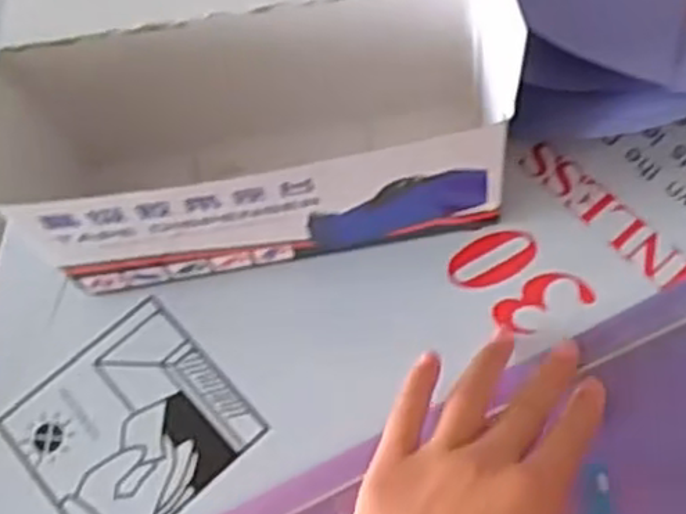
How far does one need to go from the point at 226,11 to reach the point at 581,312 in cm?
21.7

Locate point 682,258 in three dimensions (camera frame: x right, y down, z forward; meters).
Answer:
(0.169, 0.001, 0.437)

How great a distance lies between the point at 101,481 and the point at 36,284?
100mm

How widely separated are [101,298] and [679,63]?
0.299 meters

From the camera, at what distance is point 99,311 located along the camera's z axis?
460 mm

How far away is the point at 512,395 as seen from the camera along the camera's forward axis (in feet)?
1.297

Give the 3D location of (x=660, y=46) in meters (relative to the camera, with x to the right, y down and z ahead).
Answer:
(0.150, -0.100, 0.409)

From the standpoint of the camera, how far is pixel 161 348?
0.455 m

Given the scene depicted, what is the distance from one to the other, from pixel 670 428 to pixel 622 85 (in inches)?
6.30

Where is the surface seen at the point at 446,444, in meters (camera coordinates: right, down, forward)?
(0.043, 0.075, 0.371)

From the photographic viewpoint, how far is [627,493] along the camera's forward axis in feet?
1.314

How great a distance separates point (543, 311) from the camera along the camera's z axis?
436mm

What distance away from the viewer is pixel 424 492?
35.4 centimetres

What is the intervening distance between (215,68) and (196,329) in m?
0.126

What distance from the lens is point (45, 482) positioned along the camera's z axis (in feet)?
1.425

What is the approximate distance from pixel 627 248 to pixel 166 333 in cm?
23.0

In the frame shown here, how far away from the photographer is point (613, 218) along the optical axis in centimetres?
44.9

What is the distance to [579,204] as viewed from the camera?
45.6 centimetres
